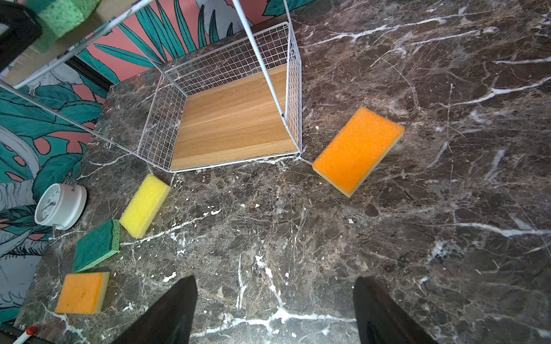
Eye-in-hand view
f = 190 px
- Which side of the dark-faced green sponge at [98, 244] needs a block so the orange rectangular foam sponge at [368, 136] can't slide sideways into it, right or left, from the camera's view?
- right
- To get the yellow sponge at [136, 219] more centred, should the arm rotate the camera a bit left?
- yes
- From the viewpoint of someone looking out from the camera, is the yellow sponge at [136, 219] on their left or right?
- left
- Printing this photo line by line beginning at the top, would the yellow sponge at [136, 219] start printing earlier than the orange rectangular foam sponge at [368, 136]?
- no
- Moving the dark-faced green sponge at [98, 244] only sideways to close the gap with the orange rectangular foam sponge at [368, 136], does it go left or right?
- right
